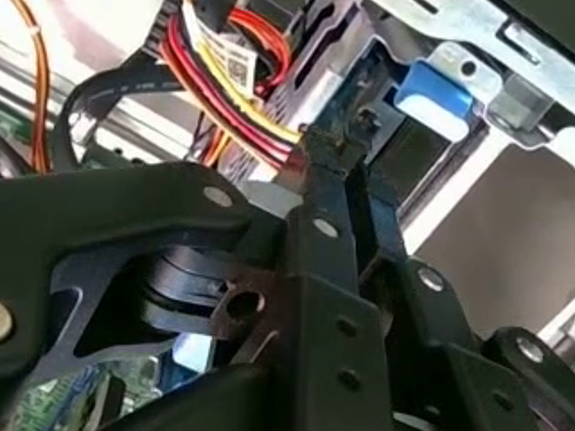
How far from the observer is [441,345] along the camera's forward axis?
0.10 metres

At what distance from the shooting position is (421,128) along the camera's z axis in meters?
0.16

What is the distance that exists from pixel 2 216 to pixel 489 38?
0.318ft

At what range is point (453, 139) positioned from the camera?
156mm

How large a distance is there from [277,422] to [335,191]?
0.07m

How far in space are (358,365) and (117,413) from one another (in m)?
0.28

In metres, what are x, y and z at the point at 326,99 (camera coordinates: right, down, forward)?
(0.009, -0.027, 0.168)

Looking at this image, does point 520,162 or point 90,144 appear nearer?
point 520,162

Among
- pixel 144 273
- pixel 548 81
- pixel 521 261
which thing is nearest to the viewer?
pixel 144 273

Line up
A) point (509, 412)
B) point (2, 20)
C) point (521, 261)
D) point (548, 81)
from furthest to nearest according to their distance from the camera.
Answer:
point (2, 20)
point (521, 261)
point (548, 81)
point (509, 412)

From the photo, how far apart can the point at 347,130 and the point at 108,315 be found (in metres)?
0.08

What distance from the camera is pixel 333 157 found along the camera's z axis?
14.9cm

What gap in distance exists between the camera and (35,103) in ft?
0.93

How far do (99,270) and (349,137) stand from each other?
7.9 centimetres

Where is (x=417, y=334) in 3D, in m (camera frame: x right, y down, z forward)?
(0.020, 0.018, 0.108)

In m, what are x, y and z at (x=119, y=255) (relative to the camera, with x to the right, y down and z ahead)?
(-0.023, 0.006, 0.097)

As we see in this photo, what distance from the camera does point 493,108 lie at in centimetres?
16.3

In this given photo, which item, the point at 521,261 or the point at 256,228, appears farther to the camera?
the point at 521,261

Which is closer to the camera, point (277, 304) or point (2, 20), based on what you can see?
point (277, 304)

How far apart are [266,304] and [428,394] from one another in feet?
0.09

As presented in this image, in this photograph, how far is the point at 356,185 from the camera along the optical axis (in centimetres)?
14.7

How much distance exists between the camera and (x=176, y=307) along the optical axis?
0.11 meters

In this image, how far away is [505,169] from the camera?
27.4cm
